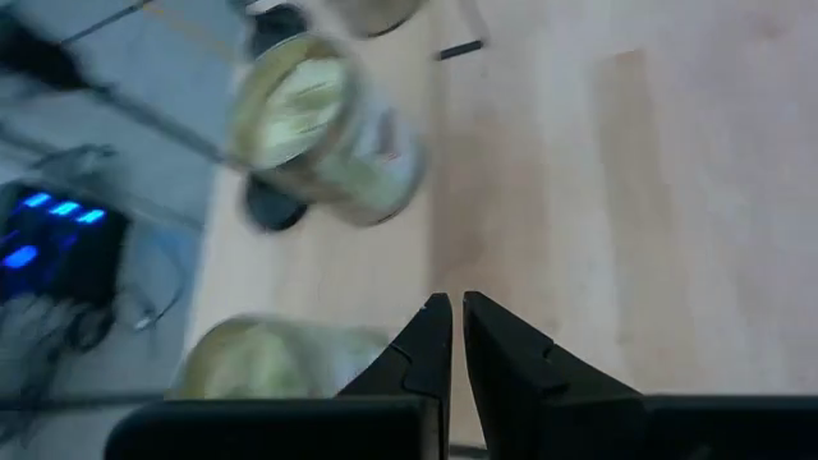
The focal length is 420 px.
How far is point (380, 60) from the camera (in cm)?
30.0
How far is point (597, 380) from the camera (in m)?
0.062
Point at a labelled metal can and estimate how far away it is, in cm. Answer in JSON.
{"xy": [355, 173], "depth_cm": 20.2}
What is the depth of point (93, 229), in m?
2.004
